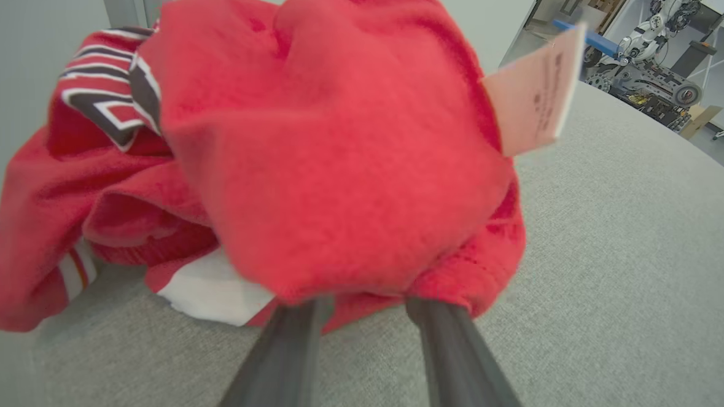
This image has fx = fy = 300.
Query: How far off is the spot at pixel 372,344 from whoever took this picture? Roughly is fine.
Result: 14 cm
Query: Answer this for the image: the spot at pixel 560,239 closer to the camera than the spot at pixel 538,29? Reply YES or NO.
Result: YES
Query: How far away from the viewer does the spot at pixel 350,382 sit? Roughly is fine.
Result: 12 cm
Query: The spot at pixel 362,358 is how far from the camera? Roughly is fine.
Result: 13 cm
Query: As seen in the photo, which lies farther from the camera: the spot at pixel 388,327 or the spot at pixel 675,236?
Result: the spot at pixel 675,236
